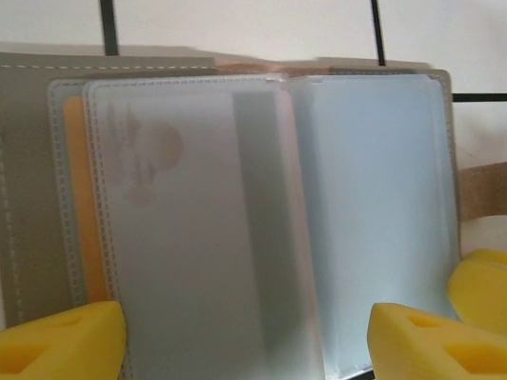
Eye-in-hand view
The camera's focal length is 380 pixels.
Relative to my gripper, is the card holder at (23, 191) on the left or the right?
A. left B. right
A
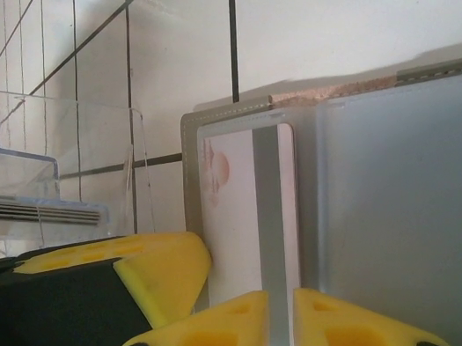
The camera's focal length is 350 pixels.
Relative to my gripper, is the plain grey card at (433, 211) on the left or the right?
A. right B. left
A
